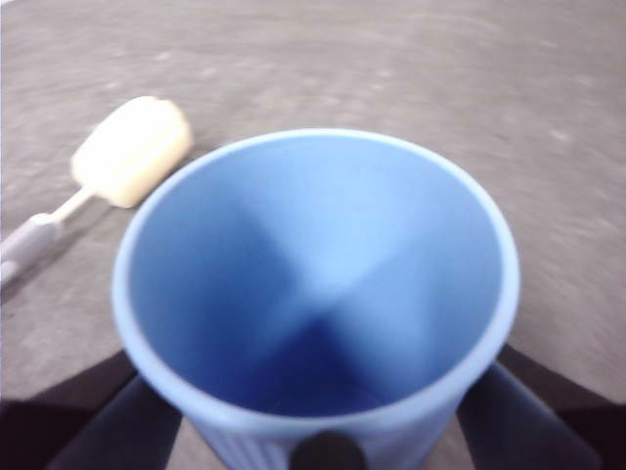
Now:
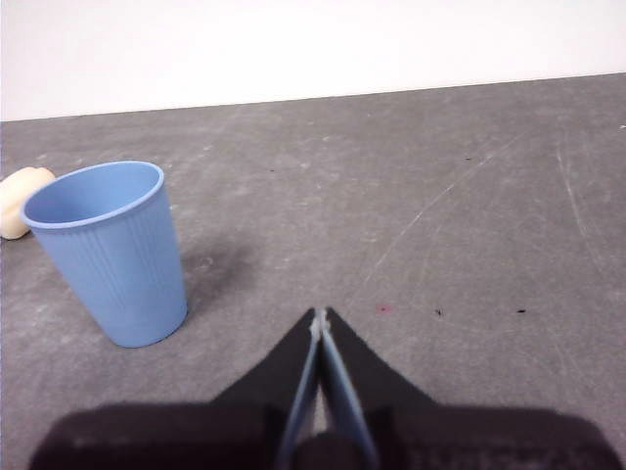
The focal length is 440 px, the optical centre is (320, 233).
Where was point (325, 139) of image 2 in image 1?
[584, 82]
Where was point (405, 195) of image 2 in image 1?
out of view
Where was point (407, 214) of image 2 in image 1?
out of view
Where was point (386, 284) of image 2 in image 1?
out of view
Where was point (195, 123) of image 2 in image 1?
[361, 23]
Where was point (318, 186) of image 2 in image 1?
[599, 191]
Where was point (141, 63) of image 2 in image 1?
out of view
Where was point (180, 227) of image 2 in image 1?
hidden
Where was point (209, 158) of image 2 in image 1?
[392, 93]
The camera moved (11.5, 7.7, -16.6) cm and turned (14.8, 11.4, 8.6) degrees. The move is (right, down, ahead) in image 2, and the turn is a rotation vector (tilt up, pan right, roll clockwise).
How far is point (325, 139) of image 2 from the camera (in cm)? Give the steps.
Match in image 1: (584, 82)
Lens distortion: small
Without the rotation = (584, 82) rotated by (-14.8, -11.4, -8.6) degrees = (452, 182)
Parallax in x = 452 - 325 = 127 px
Pixels from centre = 452 - 320 = 132 px
Depth = (focal length * move right - pixels from centre * move ahead) / parallax = (440 * 11.5 - 132 * (-16.6)) / 127 = (5060 - (-2191.2)) / 127 = 7251.2 / 127 = 57.1 cm
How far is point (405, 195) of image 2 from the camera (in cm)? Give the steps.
Match in image 1: out of view, so can't triangulate
Depth by eye ~ 42.4 cm
